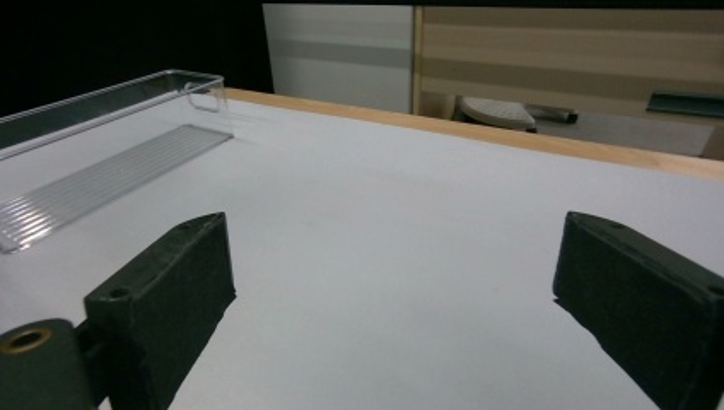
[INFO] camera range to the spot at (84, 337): 6.1 centimetres
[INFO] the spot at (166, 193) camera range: 36.3 centimetres
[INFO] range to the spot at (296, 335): 22.1 centimetres
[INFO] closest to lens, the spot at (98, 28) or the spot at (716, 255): the spot at (716, 255)
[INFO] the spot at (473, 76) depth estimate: 142.2 centimetres
